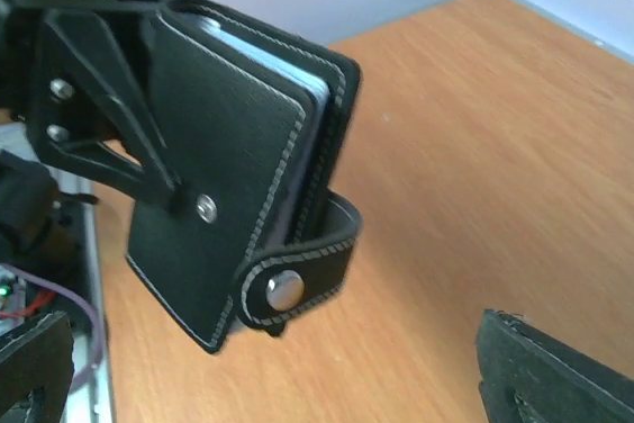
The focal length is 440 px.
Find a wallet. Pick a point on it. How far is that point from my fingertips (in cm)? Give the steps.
Where the fingertips would meet: at (273, 338), depth ≈ 9.5 cm
Wallet: at (253, 140), depth ≈ 12.2 cm
Ahead = object depth - fingertip depth = 12.2 - 9.5 = 2.7 cm
Right of the fingertips ≈ -0.5 cm
Down from the fingertips ≈ -4.5 cm
Distance = √(ahead² + right² + down²) = √(2.7² + (-0.5)² + (-4.5)²) = 5.3 cm
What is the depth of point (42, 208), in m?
0.423
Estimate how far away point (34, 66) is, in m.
0.169
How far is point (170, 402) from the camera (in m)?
0.388
